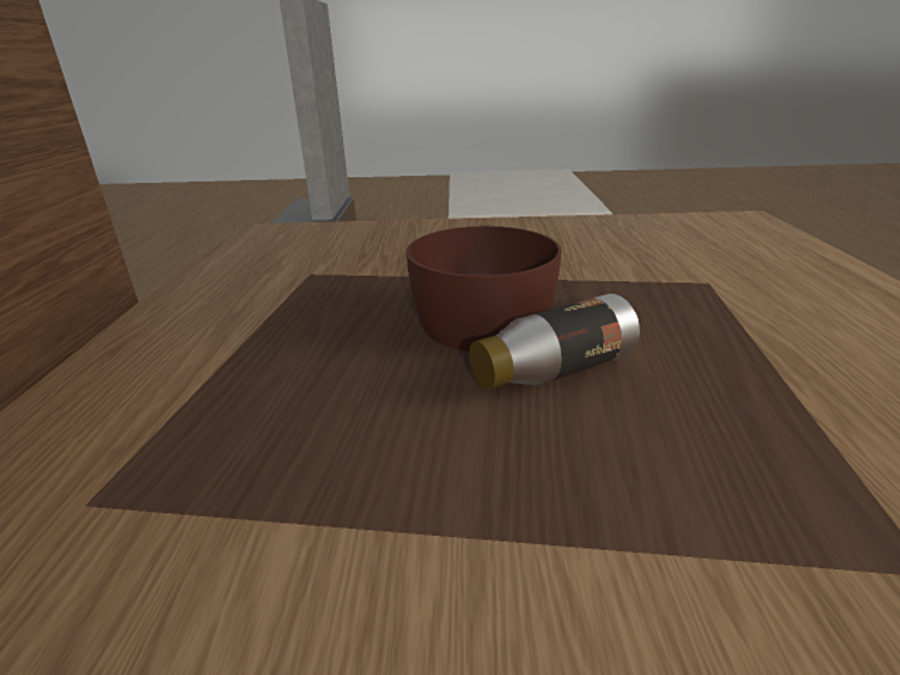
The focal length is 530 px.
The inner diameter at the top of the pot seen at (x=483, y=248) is 10.7 centimetres.
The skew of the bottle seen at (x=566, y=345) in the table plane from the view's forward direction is 63 deg.
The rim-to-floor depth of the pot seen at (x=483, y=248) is 5.9 centimetres.
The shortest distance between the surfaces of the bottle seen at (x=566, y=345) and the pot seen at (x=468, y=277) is 1.1 centimetres.
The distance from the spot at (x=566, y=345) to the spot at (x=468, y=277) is 7.5 centimetres.
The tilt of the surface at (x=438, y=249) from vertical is 3 deg.
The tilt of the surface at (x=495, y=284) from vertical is 1 deg.
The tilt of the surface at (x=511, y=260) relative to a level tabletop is 83 deg.
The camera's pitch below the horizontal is 28 deg.
